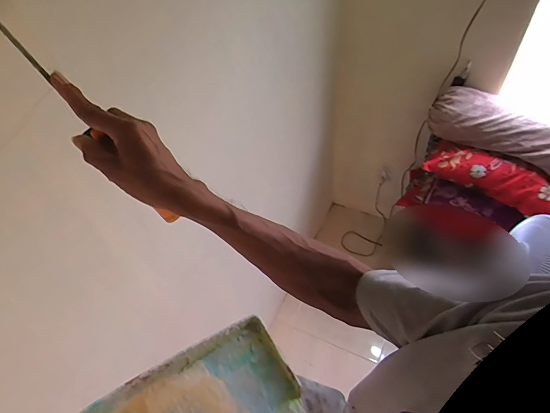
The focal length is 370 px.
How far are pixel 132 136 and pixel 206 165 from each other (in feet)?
6.27

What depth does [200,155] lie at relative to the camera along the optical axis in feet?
7.12

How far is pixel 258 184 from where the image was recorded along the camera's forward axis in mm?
2287

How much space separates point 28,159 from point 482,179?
62.23 inches

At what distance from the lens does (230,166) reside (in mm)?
2189

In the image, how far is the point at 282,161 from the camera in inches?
84.58

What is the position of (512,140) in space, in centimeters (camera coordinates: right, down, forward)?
(95.6, -26.4, 147.9)

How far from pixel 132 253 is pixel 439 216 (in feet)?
4.88

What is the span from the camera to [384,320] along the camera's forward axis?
38.7 cm

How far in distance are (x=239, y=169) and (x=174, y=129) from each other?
427mm

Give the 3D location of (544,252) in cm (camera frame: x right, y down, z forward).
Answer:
(98.9, 16.7, 134.8)

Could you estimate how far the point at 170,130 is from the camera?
81.87 inches

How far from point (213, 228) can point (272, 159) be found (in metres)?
1.75

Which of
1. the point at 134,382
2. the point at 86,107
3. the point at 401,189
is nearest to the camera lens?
the point at 86,107

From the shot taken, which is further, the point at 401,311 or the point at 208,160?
the point at 208,160

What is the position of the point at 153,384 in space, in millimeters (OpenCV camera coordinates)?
(-221, 325, 688)

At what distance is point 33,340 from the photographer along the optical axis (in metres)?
0.73

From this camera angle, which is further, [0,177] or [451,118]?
[451,118]

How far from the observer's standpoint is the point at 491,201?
1.57m

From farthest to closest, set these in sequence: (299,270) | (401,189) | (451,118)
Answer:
(401,189)
(451,118)
(299,270)

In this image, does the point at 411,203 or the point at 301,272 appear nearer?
the point at 301,272

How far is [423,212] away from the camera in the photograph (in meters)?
1.83

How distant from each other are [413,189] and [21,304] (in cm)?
166.3
